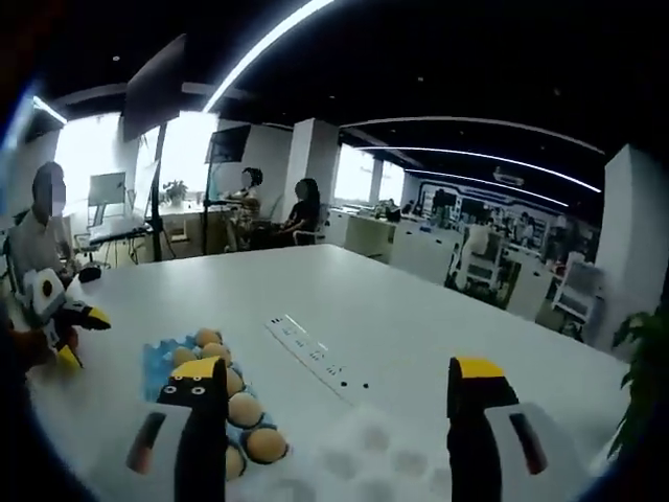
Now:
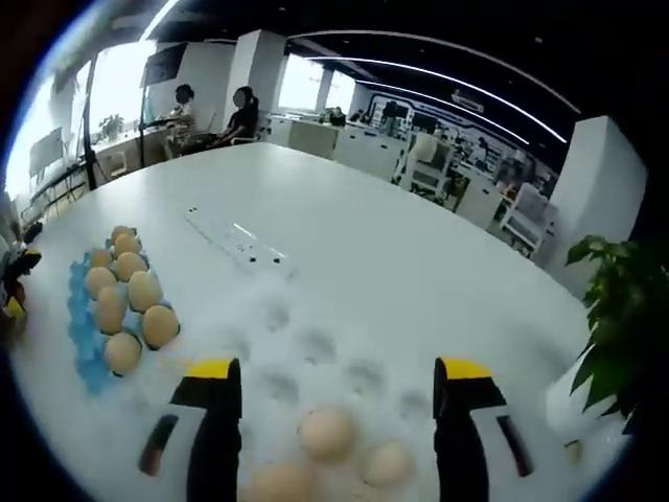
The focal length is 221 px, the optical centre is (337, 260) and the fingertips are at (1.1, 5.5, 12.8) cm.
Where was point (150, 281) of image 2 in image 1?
[251, 402]
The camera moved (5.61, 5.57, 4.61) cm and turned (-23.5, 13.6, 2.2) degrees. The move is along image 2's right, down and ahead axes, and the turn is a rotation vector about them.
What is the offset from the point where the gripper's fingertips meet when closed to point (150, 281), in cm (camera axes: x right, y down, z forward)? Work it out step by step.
Match in image 1: (251, 402)
Lens distortion: too large to triangulate
Estimated depth ≈ 15.8 cm
Right of the camera ≈ -18.4 cm
Down from the camera ≈ 2.1 cm
From the fingertips = (right, down, depth) - fingertips = (-18.4, 2.1, 15.8) - (1.1, 5.5, 12.8) = (-19.5, -3.4, 3.0) cm
Between the fingers? no
